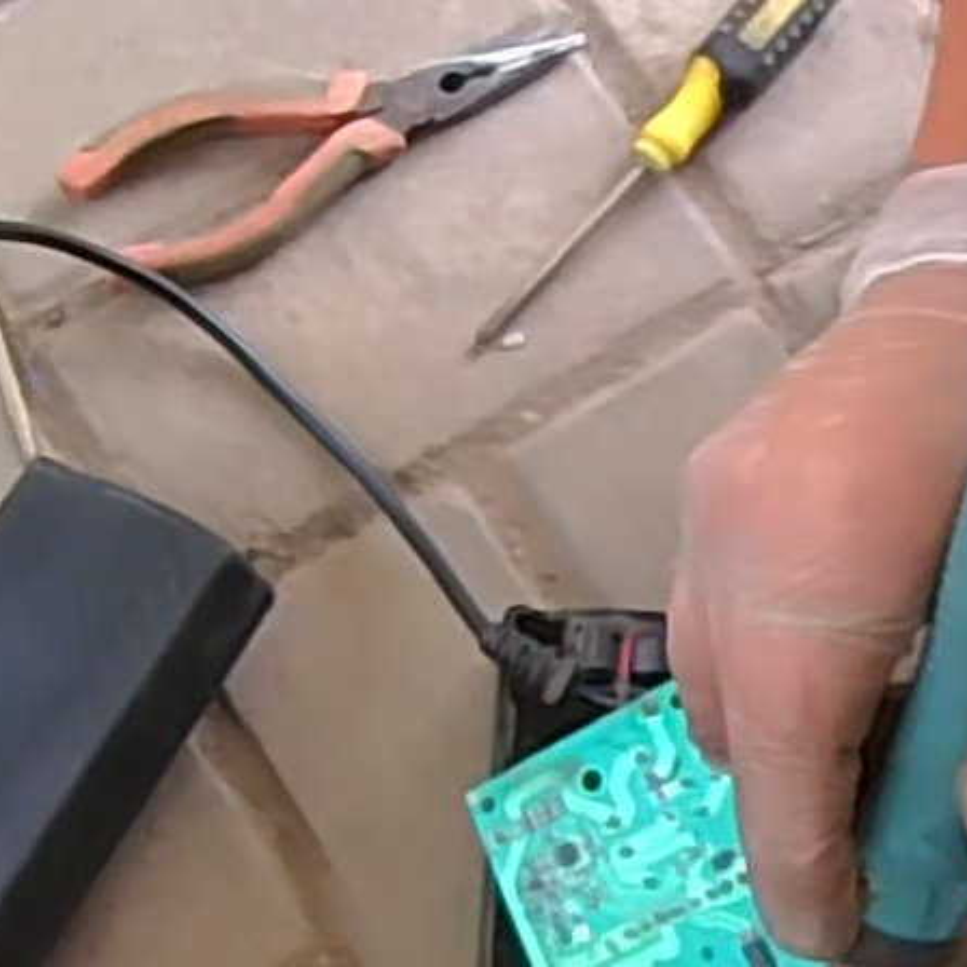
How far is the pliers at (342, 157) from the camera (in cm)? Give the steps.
Edges: (126, 253), (575, 30)
Physical size across the line of sight ≈ 14.9 cm
Apparent size = √((575 − 126)² + (253 − 30)²) = 501 px
Focal length ≈ 1620 px
Depth = focal length × physical size / apparent size = 1620 × 14.9 / 501 = 48.2 cm
